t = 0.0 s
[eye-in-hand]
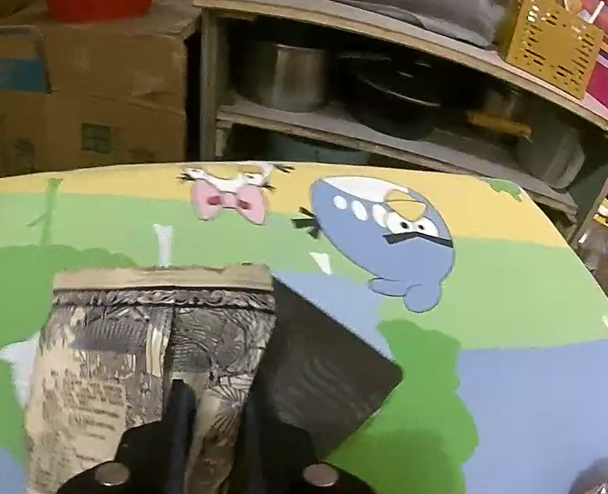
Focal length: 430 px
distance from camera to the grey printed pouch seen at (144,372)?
~113 mm

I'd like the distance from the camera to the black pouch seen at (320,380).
~143 mm

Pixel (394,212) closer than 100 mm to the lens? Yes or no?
no

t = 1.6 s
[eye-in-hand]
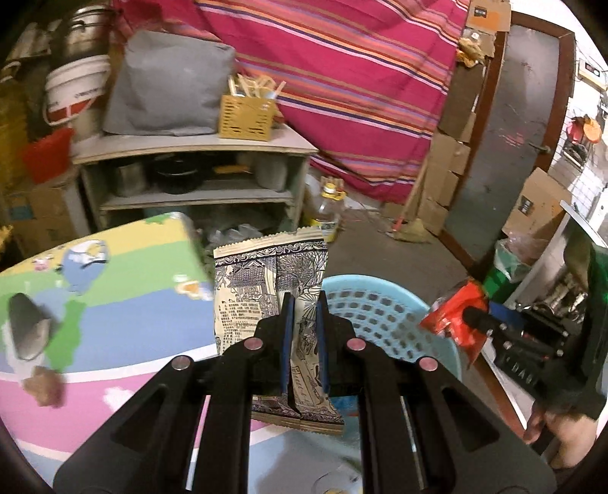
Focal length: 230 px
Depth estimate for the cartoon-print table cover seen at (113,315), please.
~216 mm

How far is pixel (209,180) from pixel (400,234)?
~1178 mm

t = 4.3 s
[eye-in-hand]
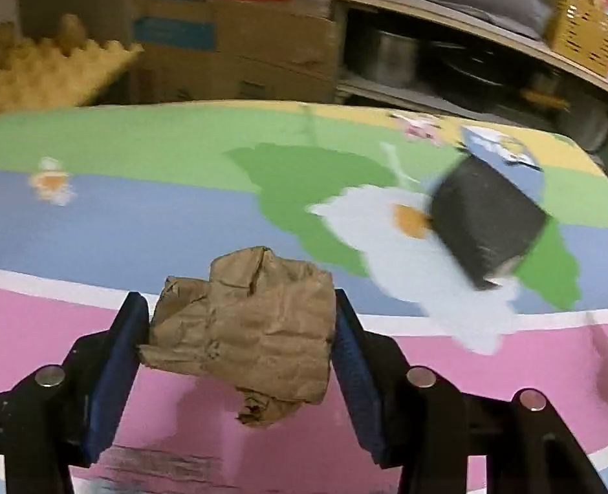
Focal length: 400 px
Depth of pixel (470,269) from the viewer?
~242 mm

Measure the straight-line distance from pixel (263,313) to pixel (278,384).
~18 mm

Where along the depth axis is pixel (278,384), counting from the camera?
~90 mm

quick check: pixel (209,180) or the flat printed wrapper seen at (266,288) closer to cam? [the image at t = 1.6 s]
the flat printed wrapper seen at (266,288)

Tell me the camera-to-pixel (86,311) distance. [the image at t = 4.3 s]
~187 mm

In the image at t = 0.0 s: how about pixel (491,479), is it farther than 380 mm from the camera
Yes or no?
no

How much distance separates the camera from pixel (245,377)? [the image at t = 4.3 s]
~86 mm

